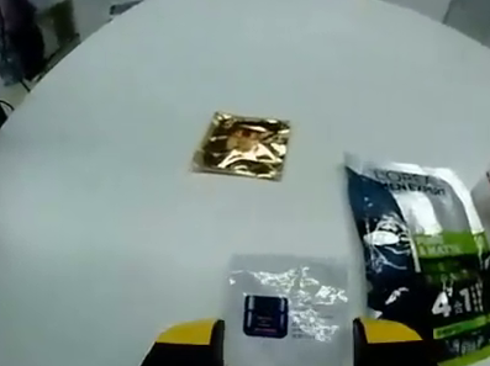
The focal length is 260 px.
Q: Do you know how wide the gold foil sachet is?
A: roughly 63 millimetres
